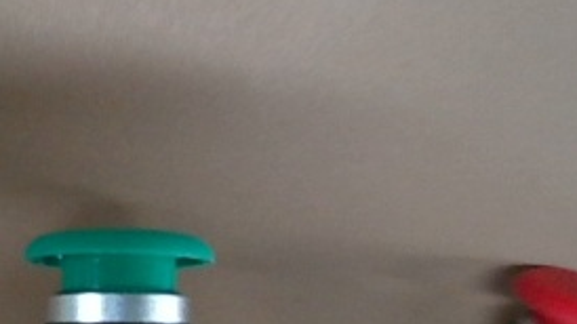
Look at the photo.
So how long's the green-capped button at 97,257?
3.7 centimetres

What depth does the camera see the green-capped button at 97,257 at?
15.5 centimetres

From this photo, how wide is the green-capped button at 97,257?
1.2 centimetres

